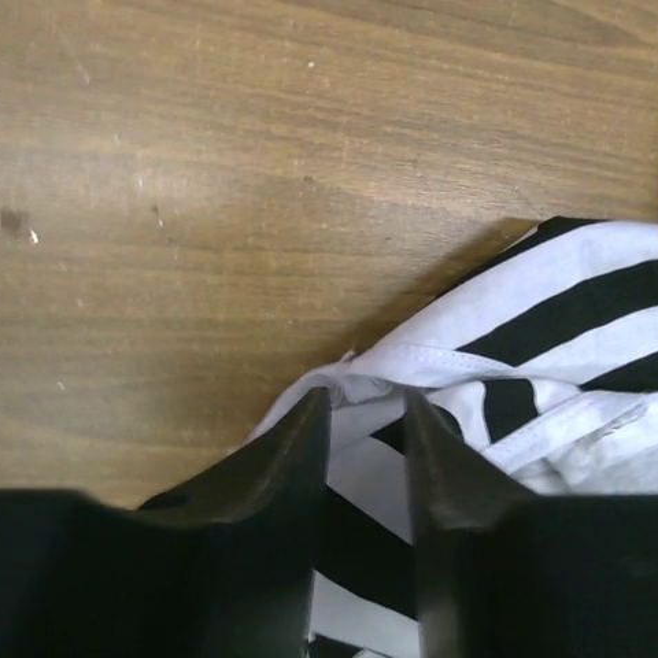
Measured sideways from the fingers, the position of the striped cloth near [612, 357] is 8.8 centimetres right.
Looking down the gripper's axis, the fingertips are behind the striped cloth by 3.8 centimetres.
